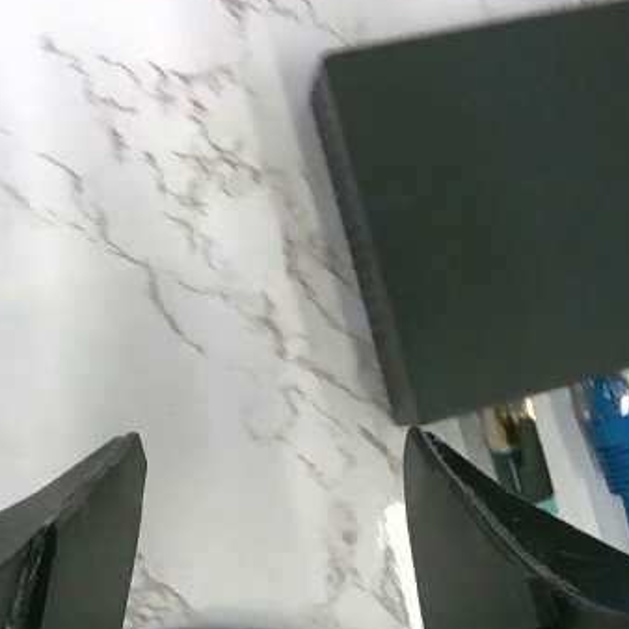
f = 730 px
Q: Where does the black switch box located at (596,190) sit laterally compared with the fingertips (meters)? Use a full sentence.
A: The horizontal offset in the image from the tool tip to the black switch box located at (596,190) is 0.086 m to the right.
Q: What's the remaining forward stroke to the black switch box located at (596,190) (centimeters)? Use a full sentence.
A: Depth-wise, along the approach, the black switch box located at (596,190) lies in front of the fingers by 7.7 cm.
